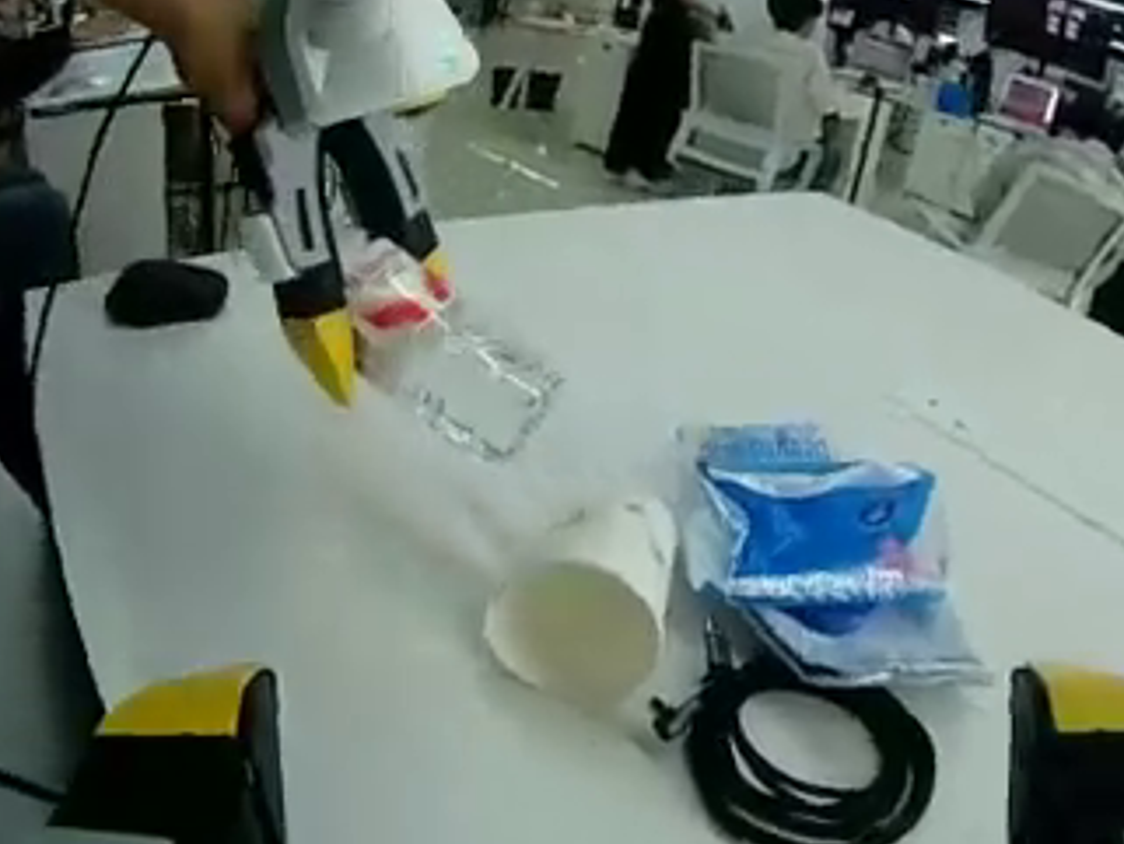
Input: Camera distance of the paper cup? Reply in plain English.
Output: The camera sees the paper cup at a depth of 10.4 in.
Input: The bottle — how wide is it in reality? Reply in plain English.
Output: The real width of the bottle is roughly 1.9 in.
Input: How long is the bottle from one end to the other? Reply in plain English.
Output: Measured end to end, the bottle is approximately 3.9 in.
Input: Please report the distance between the lens and the bottle. Reply in plain English.
Output: The picture puts the bottle at a depth of 12.3 in.
